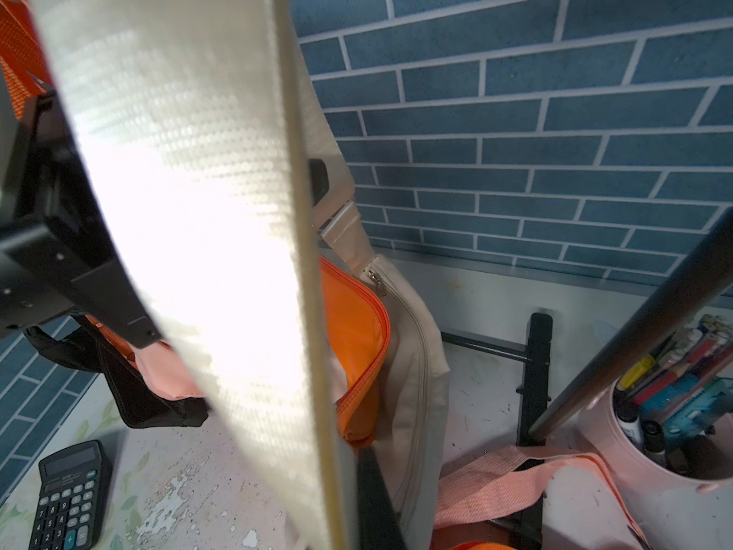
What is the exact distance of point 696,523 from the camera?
320 mm

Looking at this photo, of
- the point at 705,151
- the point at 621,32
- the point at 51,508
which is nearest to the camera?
the point at 621,32

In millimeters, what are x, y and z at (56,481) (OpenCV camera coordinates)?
(-512, 317, 466)

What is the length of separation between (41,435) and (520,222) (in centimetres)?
97.6

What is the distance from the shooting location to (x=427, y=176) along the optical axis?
0.47 metres

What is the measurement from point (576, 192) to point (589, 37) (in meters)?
0.17

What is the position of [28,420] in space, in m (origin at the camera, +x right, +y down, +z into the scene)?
(-0.671, 0.269, 0.561)

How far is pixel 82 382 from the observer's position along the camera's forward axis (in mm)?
634

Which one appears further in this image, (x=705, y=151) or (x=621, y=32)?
(x=705, y=151)

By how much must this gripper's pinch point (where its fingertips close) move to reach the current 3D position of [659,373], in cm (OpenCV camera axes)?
(24.2, 2.1, 17.0)

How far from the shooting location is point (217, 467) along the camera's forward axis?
44.9 cm

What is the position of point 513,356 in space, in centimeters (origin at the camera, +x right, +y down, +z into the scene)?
(20.5, 10.8, 44.5)

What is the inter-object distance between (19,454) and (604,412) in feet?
3.17

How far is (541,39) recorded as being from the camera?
1.005 feet

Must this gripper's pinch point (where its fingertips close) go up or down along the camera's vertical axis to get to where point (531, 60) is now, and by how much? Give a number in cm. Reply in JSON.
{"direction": "up", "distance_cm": 24.9}

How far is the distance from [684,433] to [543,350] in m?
0.15

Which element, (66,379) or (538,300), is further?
(66,379)

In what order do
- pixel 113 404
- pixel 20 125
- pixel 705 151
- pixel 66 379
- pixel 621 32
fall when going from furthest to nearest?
pixel 66 379, pixel 113 404, pixel 705 151, pixel 621 32, pixel 20 125

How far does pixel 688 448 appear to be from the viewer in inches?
12.15

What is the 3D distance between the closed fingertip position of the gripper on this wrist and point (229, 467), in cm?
46.1

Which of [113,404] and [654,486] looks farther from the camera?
[113,404]

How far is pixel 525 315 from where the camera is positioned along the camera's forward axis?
48.2 centimetres

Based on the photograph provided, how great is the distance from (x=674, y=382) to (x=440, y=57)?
0.35 m

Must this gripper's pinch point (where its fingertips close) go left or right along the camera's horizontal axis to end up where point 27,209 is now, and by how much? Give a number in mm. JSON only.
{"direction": "left", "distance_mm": 103}

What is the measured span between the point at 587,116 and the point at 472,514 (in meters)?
0.41

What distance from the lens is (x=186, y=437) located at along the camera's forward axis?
1.592ft

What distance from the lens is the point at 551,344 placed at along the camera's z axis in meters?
0.45
